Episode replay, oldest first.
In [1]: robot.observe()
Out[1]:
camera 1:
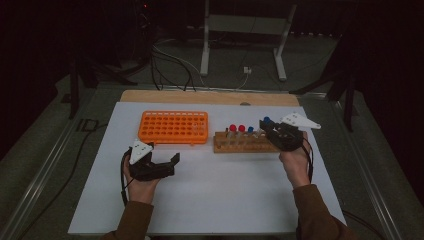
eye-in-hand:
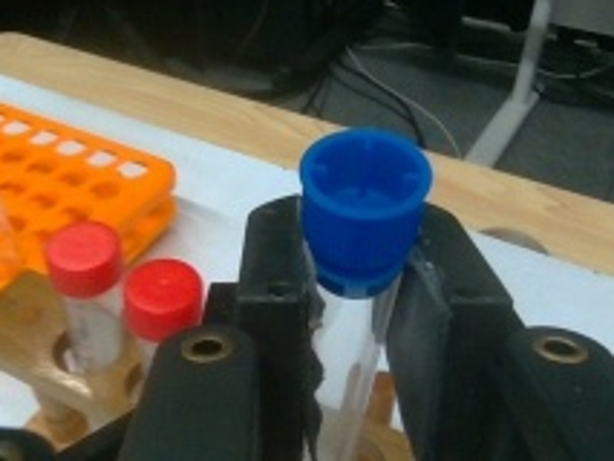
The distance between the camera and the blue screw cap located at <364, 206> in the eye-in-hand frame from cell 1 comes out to 7.0 centimetres.
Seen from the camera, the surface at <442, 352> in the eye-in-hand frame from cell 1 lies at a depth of 7.4 centimetres.
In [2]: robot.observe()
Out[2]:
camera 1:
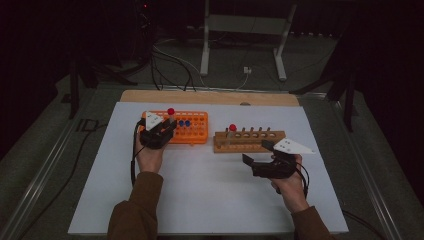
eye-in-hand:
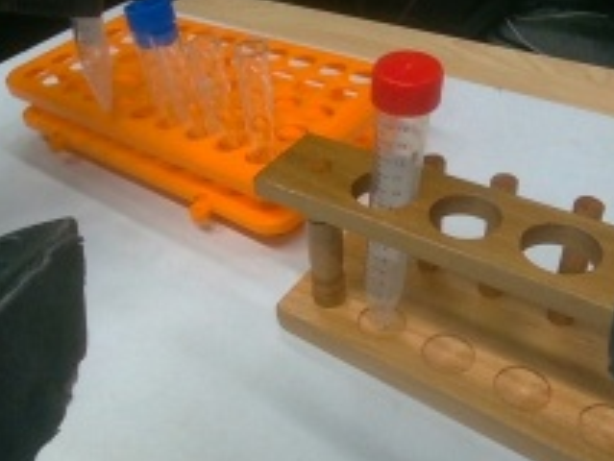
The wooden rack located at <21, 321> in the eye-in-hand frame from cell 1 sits 20.7 centimetres from the camera.
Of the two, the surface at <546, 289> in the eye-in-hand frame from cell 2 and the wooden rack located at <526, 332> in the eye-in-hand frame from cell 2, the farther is the wooden rack located at <526, 332> in the eye-in-hand frame from cell 2.
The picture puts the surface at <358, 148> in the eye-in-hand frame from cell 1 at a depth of 6.9 centimetres.
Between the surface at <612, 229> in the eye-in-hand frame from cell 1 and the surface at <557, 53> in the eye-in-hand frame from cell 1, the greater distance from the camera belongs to the surface at <557, 53> in the eye-in-hand frame from cell 1.
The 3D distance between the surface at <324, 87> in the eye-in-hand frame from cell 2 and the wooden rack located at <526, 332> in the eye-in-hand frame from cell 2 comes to 17.4 centimetres.
